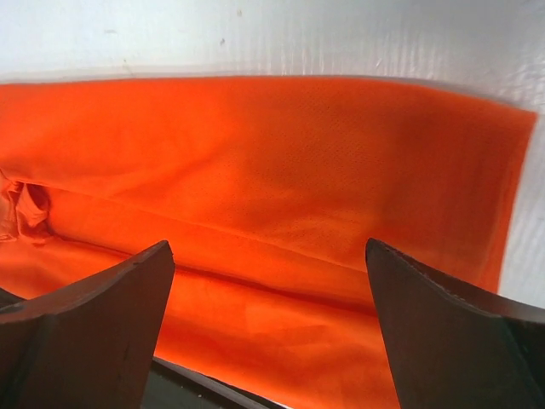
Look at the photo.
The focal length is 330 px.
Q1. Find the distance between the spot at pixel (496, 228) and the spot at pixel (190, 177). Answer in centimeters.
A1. 16.6 centimeters

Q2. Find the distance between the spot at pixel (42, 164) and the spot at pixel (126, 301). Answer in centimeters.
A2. 24.1 centimeters

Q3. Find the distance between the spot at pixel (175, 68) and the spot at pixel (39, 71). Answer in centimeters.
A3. 13.5 centimeters

